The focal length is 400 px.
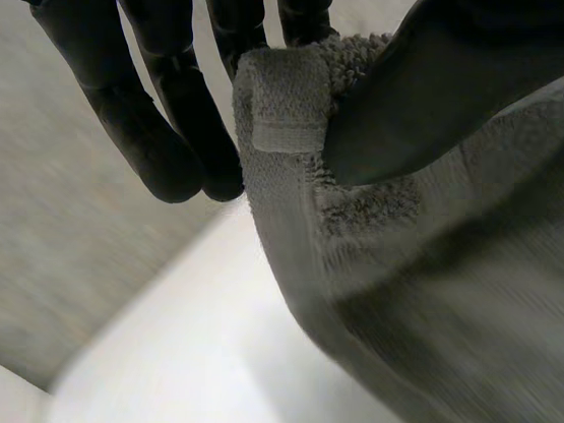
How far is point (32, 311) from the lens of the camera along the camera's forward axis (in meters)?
0.578

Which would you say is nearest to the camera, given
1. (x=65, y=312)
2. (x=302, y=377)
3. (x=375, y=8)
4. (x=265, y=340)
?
(x=302, y=377)

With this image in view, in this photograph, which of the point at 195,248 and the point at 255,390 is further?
the point at 195,248

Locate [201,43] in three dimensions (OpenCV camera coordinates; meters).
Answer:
(-0.122, -0.256, 0.600)

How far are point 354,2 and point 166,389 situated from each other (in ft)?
2.186

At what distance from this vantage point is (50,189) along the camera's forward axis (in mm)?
557

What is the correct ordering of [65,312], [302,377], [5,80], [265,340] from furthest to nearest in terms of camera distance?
[65,312], [5,80], [265,340], [302,377]

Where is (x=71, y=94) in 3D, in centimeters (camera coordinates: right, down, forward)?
(-28.7, -16.0, 54.1)

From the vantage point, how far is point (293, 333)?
32.1 centimetres

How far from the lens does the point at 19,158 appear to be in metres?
0.534

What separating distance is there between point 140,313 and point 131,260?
3.43 inches

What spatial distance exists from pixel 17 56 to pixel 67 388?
17.67 inches

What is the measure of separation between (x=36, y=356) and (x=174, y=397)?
1.147ft

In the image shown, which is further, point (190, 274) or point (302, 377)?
point (190, 274)

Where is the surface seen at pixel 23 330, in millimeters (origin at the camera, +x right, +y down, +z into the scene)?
(-372, 172, 579)

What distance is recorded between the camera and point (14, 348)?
1.896ft

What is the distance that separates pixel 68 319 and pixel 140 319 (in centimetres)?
13.1

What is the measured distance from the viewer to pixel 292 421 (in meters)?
0.259

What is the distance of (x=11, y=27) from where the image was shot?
49.7cm

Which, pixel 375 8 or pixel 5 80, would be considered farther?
pixel 375 8

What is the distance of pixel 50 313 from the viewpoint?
1.930 feet

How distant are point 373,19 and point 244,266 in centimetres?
52.5

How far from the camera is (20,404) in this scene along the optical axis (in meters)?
0.532
